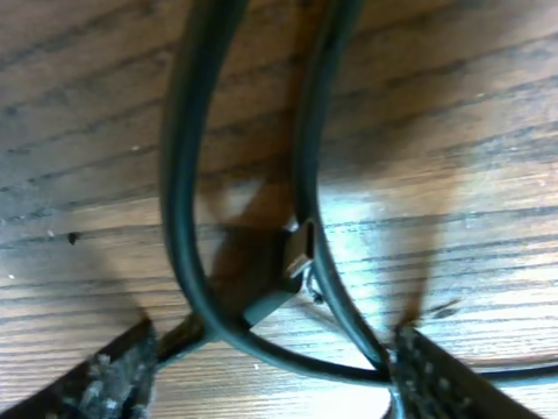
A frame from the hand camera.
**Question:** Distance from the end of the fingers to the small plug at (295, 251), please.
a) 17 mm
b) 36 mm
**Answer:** b)

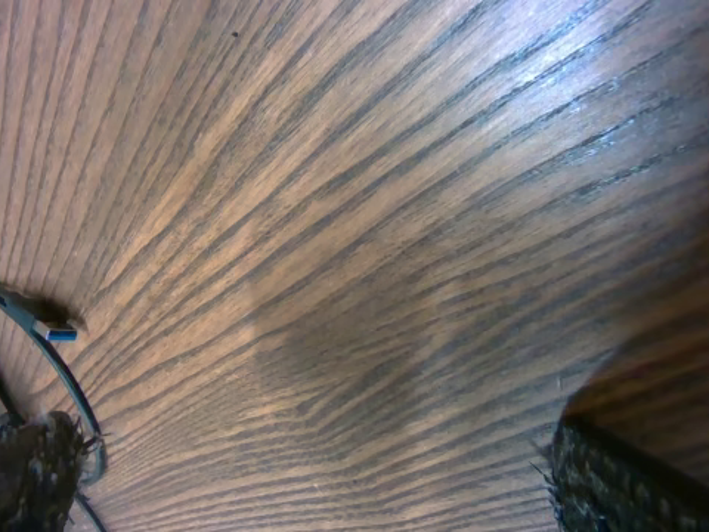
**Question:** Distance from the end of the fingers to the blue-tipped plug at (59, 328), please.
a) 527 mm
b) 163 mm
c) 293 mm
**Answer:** b)

